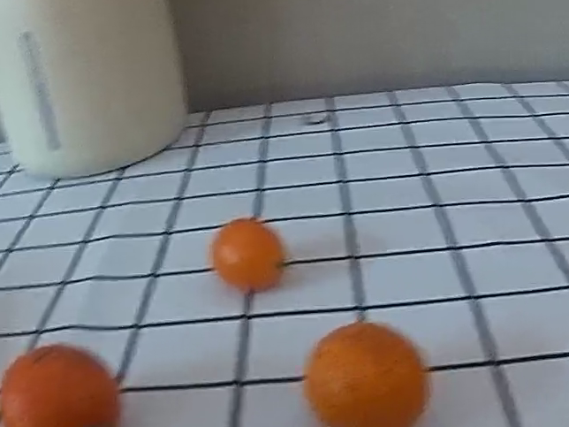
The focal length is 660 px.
Q: Which of the image's two halves, left or right, should you print if you want the jug in the print? Answer in JSON.
A: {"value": "left"}
Q: In which direction, left or right, would the jug travel across the frame if it were taken away from the middle? Answer in JSON.
A: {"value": "left"}
Q: If this picture were rotated 90 degrees clockwise, which of the smaller orange at (248, 255) or the jug would be further left? Answer in JSON.
A: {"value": "the smaller orange"}
Q: Would a leftward swipe starting at the smaller orange at (248, 255), as seen by the camera, head toward the small orange at (366, 378)? Answer in JSON.
A: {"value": "no"}
Q: If the small orange at (366, 378) and the jug were towed in a line straight toward the camera, would the small orange at (366, 378) be in front? Answer in JSON.
A: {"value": "yes"}
Q: Is the list [the smaller orange at (248, 255), the small orange at (366, 378)] already sorted by image x from smallest to largest, with x growing rightward? Answer in JSON.
A: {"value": "yes"}
